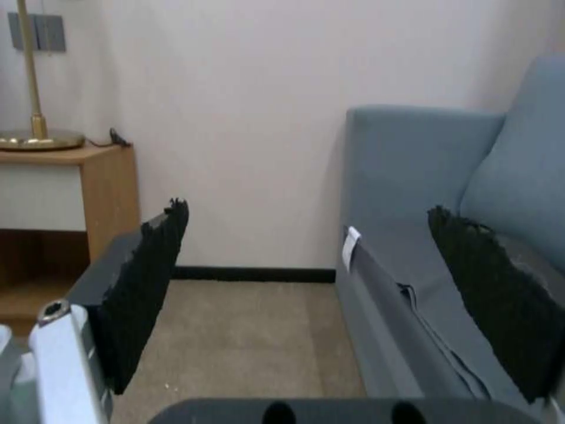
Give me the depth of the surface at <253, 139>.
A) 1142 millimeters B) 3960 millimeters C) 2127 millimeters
A) 1142 millimeters
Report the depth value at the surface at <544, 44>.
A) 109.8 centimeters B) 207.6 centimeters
A) 109.8 centimeters
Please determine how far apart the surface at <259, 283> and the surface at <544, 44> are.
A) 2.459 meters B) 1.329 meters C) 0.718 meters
B) 1.329 meters
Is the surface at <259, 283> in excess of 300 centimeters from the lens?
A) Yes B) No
B) No
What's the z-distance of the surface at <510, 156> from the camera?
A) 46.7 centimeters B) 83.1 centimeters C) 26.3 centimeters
B) 83.1 centimeters
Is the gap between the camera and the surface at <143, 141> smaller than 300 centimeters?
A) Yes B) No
A) Yes
